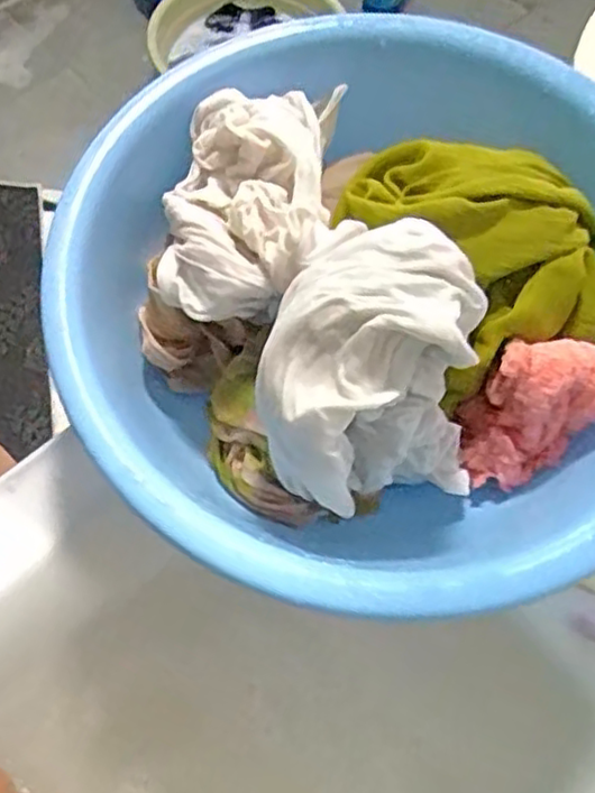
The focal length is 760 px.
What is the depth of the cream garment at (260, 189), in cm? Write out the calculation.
Endpoints: (228, 88), (228, 321)
Actual size: about 13.2 cm
Size in pixels = 321 - 88 = 233 px
Distance = focal length * actual size / size in pixels = 760 * 13.2 / 233 = 43.1 cm
